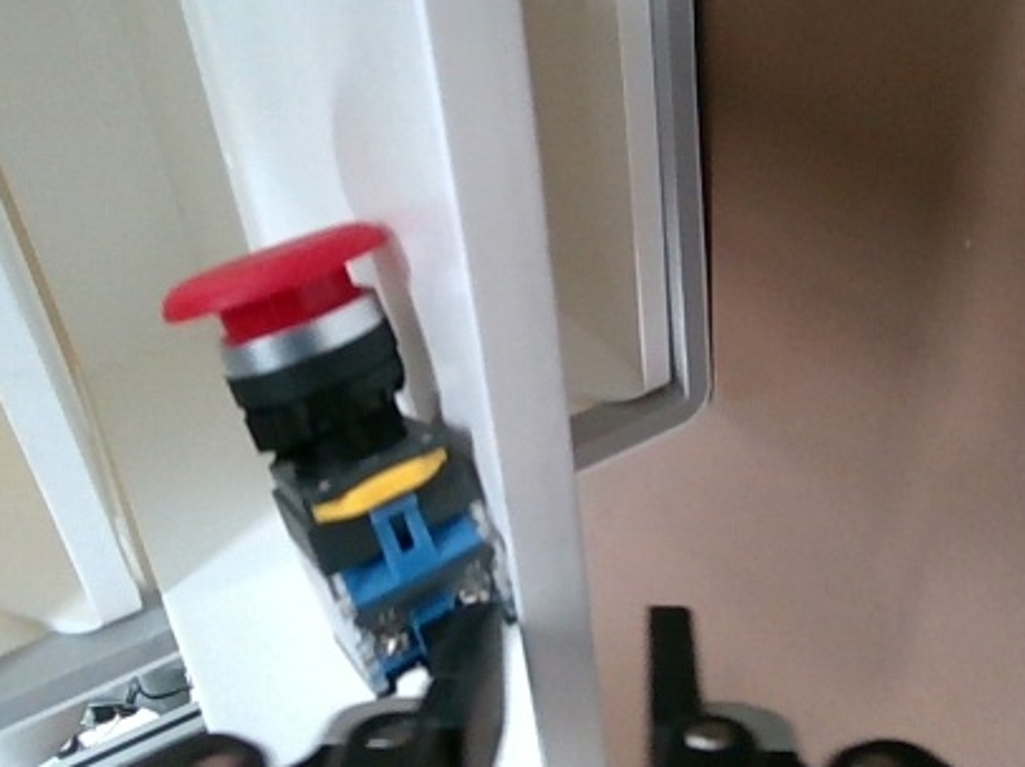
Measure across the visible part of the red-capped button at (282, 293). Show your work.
True size ≈ 1.2 cm
Opposite edges: (265, 247), (293, 323)
Size in the image = sqrt((293 - 265)^2 + (323 - 247)^2) = 81 px
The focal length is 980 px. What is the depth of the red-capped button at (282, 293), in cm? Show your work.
Distance = focal length * true size / size in the image = 980 * 1.2 / 81 = 14.5 cm
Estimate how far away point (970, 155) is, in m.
0.246
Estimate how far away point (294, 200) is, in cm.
20.9
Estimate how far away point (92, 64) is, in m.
0.238
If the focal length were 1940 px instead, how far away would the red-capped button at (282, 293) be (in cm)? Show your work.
Distance = focal length * true size / size in the image = 1940 * 1.2 / 81 = 28.7 cm
